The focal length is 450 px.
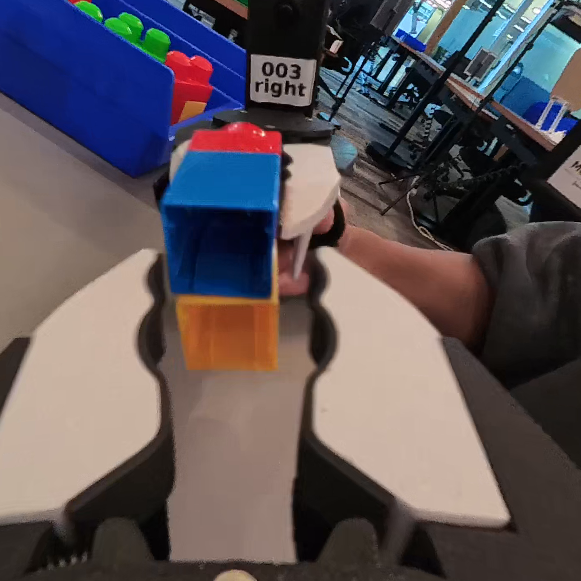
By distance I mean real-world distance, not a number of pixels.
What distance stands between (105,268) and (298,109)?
0.16 metres

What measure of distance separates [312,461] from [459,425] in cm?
2.5

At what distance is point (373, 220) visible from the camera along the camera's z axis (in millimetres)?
2818

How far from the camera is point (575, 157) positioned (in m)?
0.69

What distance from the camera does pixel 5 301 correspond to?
23.1 centimetres

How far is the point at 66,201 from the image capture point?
0.32 metres

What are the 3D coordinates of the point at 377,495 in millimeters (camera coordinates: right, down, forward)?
(12, 29, 66)

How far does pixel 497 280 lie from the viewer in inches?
16.94

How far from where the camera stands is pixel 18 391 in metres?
0.07

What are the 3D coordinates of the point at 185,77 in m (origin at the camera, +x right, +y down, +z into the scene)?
(-0.111, -0.223, 0.458)

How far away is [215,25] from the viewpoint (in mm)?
1624

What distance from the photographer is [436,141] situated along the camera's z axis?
12.742 ft

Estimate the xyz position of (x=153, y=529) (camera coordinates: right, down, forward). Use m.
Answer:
(-0.060, 0.103, 0.191)

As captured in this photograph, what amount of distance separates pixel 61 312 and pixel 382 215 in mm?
2970

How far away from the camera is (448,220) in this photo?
10.670 ft
